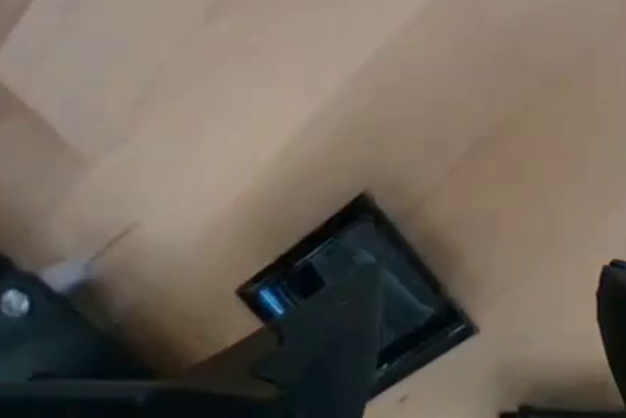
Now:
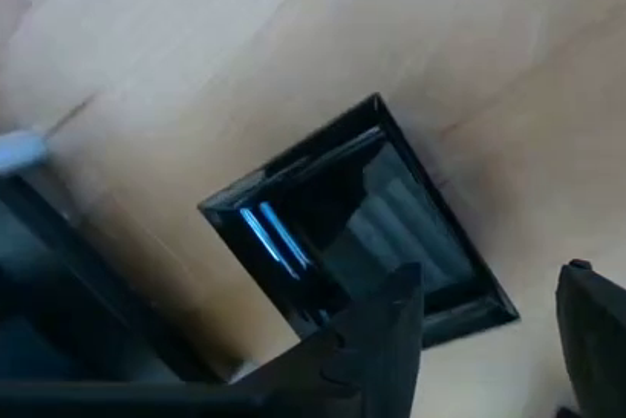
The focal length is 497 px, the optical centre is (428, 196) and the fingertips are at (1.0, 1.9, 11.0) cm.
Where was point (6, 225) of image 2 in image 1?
[66, 336]
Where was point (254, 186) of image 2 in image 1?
[282, 267]
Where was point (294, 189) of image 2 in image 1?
[305, 268]
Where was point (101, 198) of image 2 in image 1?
[132, 307]
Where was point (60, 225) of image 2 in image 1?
[104, 332]
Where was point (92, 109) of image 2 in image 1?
[134, 234]
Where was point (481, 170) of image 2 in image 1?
[437, 238]
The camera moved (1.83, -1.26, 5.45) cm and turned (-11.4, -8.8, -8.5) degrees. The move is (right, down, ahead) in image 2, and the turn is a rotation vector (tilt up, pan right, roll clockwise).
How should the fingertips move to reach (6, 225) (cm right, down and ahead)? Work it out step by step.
In image 1: (66, 336)
Lens distortion: small
With the camera's turn undone = (66, 336) rotated by (11.4, 8.8, 8.5) degrees = (171, 183)
Disparity in x = 171 − 6 = 165 px
Pixels from centre = 171 − 428 = -257 px
Depth = (focal length × move right − pixels from centre × move ahead) ÷ disparity = (497 × 1.83 − (-257) × 5.45) ÷ 165 = (909.51 − (-1400.65)) ÷ 165 = 2310.16 ÷ 165 = 14.0 cm
Right of the camera ≈ -12.1 cm
Down from the camera ≈ 0.9 cm
Offset = (right, down, depth) − fingertips = (-12.1, 0.9, 14.0) − (1.0, 1.9, 11.0) = (-13.1, -1.0, 3.0) cm
Between the fingers? no
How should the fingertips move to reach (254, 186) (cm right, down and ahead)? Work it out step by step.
In image 1: (282, 267)
Lens distortion: small
With the camera's turn undone = (282, 267) rotated by (11.4, 8.8, 8.5) degrees = (361, 151)
Disparity in x = 361 − 254 = 107 px
Pixels from centre = 361 − 428 = -67 px
Depth = (focal length × move right − pixels from centre × move ahead) ÷ disparity = (497 × 1.83 − (-67) × 5.45) ÷ 107 = (909.51 − (-365.15)) ÷ 107 = 1274.66 ÷ 107 = 11.9 cm
Right of the camera = (x − centre x) × depth ÷ focal length = (254 − 428) × 11.9 ÷ 497 = -4.2 cm
Down from the camera = (y − centre y) × depth ÷ focal length = (186 − 196) × 11.9 ÷ 497 = -0.2 cm
Offset = (right, down, depth) − fingertips = (-4.2, -0.2, 11.9) − (1.0, 1.9, 11.0) = (-5.2, -2.1, 0.9) cm
Between the fingers? no
